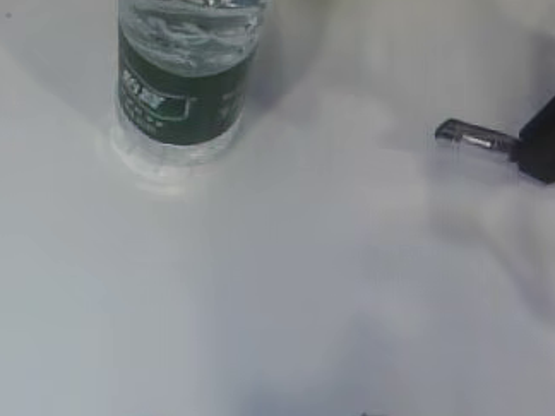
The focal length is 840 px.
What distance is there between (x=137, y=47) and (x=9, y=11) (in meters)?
0.128

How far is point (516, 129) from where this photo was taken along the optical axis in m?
0.453

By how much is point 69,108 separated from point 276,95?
0.341ft

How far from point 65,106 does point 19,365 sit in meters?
0.129

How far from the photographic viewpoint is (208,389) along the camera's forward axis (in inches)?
14.21

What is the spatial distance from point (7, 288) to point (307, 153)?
158 mm

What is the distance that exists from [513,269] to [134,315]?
18.5cm

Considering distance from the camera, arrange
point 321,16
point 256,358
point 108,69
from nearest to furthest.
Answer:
point 256,358
point 108,69
point 321,16

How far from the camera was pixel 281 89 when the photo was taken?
436 mm

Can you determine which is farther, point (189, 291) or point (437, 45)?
point (437, 45)

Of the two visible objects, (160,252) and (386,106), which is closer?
(160,252)

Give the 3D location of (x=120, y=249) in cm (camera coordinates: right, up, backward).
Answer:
(-7.1, -1.9, -38.1)

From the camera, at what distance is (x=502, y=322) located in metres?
0.403

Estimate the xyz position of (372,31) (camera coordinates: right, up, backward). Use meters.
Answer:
(0.051, 0.094, -0.463)

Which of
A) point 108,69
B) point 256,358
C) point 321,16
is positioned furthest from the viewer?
point 321,16

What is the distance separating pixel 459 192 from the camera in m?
0.429

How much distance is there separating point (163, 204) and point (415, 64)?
0.161 meters

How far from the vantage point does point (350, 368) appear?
37.8 cm

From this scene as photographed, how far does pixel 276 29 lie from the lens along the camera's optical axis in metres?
0.451

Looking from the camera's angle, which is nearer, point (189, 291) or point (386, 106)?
point (189, 291)

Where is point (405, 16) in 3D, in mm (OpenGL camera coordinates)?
(69, 104, -472)

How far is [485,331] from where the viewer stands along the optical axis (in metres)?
0.399

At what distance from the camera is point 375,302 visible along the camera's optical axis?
1.294 ft
